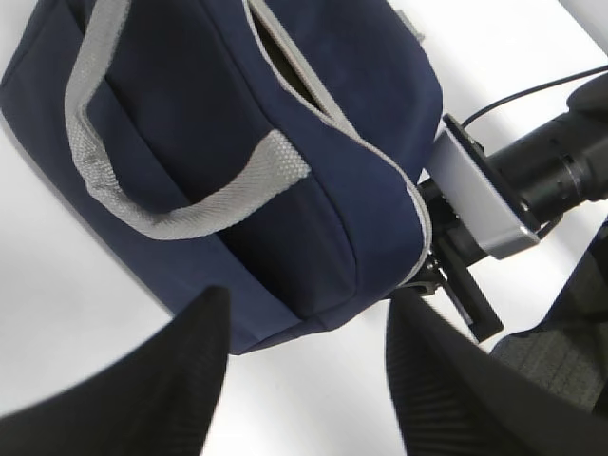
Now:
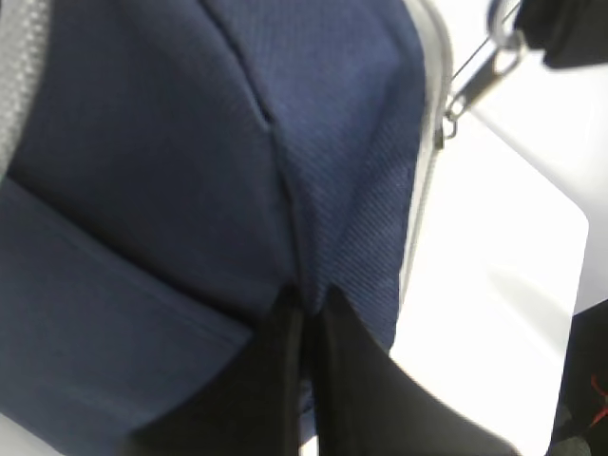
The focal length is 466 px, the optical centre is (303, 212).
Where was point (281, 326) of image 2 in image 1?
on the gripper
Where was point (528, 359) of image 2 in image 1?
[546, 258]
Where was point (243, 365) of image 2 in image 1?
on the gripper
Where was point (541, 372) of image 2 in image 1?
[555, 271]
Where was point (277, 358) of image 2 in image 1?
on the gripper
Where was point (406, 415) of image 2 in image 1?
on the gripper
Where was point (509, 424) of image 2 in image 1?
[509, 307]
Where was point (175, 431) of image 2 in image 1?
on the gripper
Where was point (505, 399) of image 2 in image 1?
[512, 288]
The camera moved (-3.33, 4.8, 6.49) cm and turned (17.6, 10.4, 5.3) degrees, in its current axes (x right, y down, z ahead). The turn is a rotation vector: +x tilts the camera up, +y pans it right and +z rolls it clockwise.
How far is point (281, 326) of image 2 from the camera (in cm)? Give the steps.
Same point in image 1: it moves with the camera, so can't triangulate
Depth ≈ 9.4 cm
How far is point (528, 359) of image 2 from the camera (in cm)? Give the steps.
Same point in image 1: (546, 258)
Lens distortion: small
Without the rotation = (546, 258) rotated by (-17.6, -10.4, -5.3) degrees = (469, 383)
Shift in x = 469 - 528 = -59 px
Pixels from centre = 469 - 303 = 166 px
Depth = (focal length · move right - pixels from centre · move ahead) / shift = (466 · (-3.33) - 166 · 6.49) / (-59) = (-1551.78 - 1077.34) / (-59) = -2629.12 / (-59) = 44.6 cm
